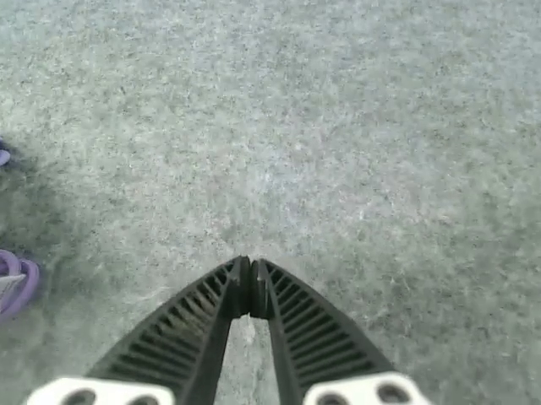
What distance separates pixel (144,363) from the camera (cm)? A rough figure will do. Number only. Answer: 8
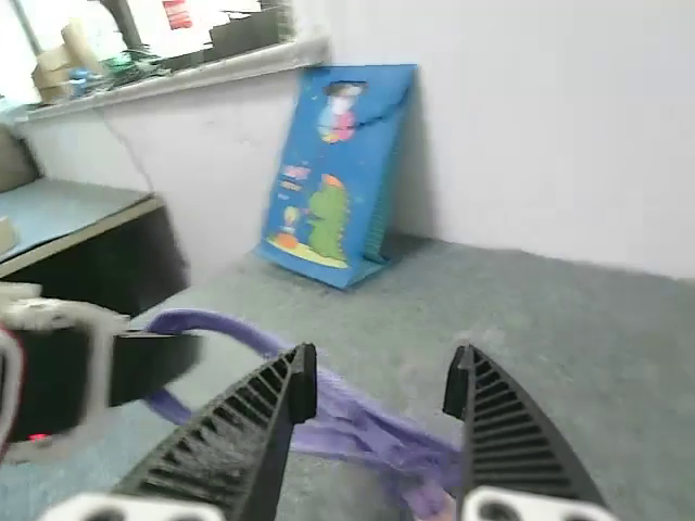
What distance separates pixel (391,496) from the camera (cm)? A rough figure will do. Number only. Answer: 32
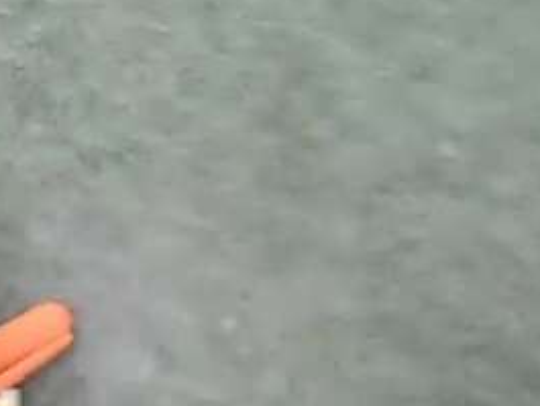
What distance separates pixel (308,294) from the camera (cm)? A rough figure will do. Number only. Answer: 28
